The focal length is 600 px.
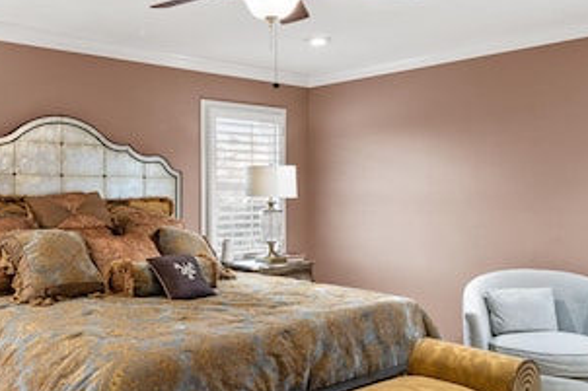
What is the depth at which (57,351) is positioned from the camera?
2102mm

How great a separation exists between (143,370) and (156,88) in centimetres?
328

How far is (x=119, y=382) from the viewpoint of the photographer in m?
1.94

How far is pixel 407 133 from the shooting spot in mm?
5474

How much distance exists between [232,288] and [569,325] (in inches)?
93.2

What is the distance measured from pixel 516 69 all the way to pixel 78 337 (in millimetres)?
3905

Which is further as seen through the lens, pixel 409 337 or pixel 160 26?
pixel 160 26

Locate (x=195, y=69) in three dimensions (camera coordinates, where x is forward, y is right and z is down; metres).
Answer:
(5.14, -0.87, -1.09)

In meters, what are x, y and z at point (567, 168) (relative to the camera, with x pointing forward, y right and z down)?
(4.64, 1.87, -0.19)

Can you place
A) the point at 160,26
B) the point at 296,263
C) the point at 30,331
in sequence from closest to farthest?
the point at 30,331
the point at 160,26
the point at 296,263

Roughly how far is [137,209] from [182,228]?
0.47 metres

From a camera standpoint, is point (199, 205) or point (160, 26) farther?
point (199, 205)

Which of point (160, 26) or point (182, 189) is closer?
point (160, 26)

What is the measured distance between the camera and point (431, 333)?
335cm

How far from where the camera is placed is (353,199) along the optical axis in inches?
231

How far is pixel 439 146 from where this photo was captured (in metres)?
5.29

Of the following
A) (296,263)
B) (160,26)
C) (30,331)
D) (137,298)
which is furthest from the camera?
(296,263)

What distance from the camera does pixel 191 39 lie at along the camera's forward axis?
4513 mm

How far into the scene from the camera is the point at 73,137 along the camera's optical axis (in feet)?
13.8

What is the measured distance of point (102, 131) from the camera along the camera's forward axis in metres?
4.47

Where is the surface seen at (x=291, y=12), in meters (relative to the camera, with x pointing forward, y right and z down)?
(2.85, -0.03, -0.85)

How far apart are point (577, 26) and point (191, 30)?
8.69 feet

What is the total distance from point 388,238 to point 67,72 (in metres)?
3.12
